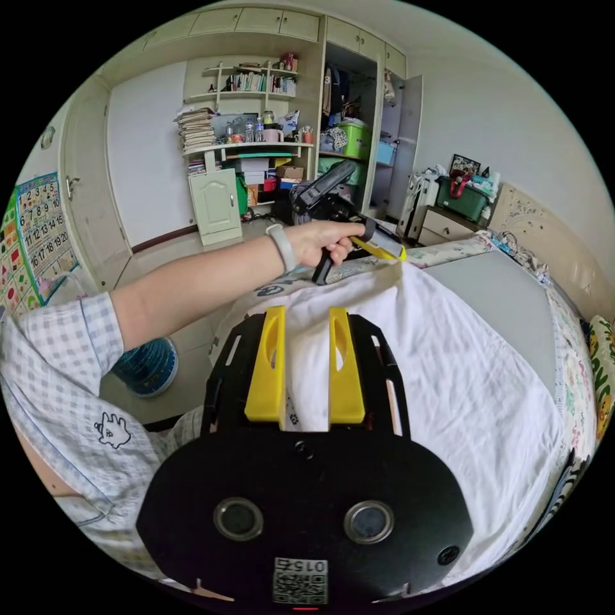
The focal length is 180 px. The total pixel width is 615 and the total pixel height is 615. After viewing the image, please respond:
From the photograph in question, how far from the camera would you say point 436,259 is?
0.48 metres

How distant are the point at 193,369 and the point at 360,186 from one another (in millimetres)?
3004

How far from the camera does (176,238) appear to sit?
2.13 meters

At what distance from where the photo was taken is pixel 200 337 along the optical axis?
3.134 ft

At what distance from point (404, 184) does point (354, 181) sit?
882 millimetres

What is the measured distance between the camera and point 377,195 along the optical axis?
105.94 inches

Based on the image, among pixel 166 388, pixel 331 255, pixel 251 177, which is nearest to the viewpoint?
pixel 331 255

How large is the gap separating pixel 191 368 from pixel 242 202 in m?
2.00

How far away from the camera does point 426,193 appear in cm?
164.2

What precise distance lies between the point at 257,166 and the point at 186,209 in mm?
1184

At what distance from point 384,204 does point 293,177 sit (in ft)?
6.08

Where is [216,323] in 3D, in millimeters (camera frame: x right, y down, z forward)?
(-543, 71, 1023)

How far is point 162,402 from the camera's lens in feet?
2.19

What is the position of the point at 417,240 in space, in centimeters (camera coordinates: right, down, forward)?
(151.4, -96.2, 204.4)

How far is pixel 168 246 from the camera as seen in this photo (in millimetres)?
1973

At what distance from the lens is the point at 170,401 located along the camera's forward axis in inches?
26.88

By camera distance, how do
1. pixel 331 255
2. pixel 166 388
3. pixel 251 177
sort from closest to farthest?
pixel 331 255
pixel 166 388
pixel 251 177

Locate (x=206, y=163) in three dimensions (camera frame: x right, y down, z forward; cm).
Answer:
(-104.2, -157.5, 134.4)

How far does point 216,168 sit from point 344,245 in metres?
2.13

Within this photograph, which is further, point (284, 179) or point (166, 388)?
point (284, 179)

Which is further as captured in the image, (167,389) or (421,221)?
(421,221)

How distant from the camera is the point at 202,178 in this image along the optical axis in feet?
4.58

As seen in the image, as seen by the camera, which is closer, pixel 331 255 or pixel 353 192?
pixel 331 255
